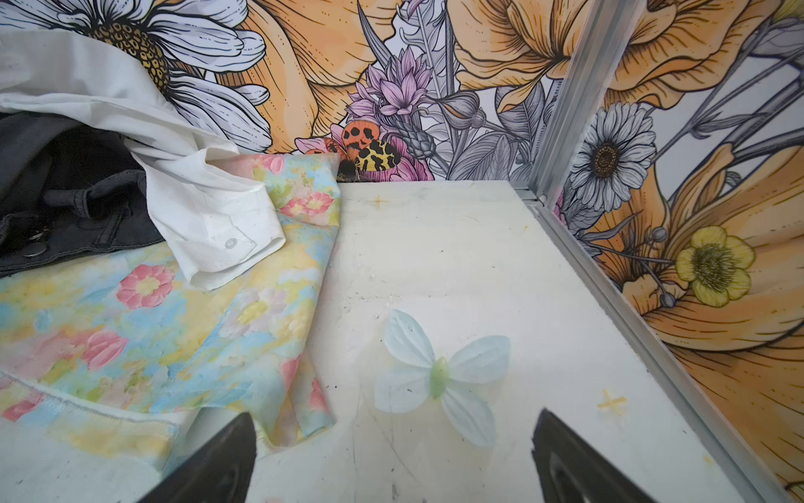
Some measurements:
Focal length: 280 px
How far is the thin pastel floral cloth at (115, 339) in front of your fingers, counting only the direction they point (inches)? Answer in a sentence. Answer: The forward offset of the thin pastel floral cloth at (115, 339) from the gripper's fingertips along the gripper's axis is 4.5 inches.
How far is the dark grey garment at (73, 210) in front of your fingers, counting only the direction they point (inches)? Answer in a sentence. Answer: The forward offset of the dark grey garment at (73, 210) from the gripper's fingertips along the gripper's axis is 9.0 inches.
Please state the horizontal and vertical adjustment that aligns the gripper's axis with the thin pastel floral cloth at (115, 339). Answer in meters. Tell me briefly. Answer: It's 0.219 meters left and 0.061 meters down.
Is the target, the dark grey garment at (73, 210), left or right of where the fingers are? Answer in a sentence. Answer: To reach the dark grey garment at (73, 210), the hand has to go left.
